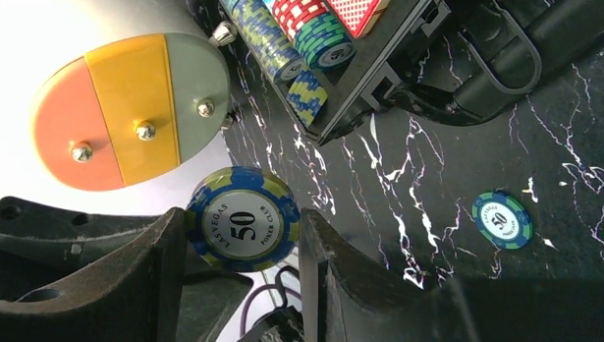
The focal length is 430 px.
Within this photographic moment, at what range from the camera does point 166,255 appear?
4.01 inches

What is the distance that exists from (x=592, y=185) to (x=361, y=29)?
14.4 centimetres

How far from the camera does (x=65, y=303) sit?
0.062 m

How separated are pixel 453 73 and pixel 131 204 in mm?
549

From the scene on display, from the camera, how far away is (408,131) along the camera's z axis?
32.7 centimetres

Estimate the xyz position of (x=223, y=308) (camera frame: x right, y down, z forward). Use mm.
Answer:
(-27, 47, 145)

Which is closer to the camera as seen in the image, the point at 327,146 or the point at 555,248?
the point at 555,248

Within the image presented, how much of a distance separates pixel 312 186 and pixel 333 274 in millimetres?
403

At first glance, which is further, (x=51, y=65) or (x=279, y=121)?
(x=279, y=121)

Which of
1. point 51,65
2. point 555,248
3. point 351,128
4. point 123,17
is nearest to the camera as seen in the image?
point 555,248

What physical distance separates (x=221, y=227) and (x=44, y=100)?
0.337 meters

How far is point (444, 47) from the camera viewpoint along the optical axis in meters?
0.270

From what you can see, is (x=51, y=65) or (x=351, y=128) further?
(x=51, y=65)

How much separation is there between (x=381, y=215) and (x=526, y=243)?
0.142 m

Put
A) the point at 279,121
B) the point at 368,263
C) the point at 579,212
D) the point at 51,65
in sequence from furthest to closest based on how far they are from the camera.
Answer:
1. the point at 279,121
2. the point at 51,65
3. the point at 579,212
4. the point at 368,263

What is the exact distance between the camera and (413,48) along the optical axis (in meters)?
0.245

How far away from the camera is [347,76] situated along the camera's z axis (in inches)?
10.92

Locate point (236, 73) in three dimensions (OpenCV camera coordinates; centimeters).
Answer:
(-8.6, -12.6, 54.4)

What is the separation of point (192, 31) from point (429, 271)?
0.336 m

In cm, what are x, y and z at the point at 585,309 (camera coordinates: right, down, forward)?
(2.2, 1.1, 3.5)

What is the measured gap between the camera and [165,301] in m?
0.097

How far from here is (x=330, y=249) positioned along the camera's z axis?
102mm

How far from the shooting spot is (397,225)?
1.267 feet
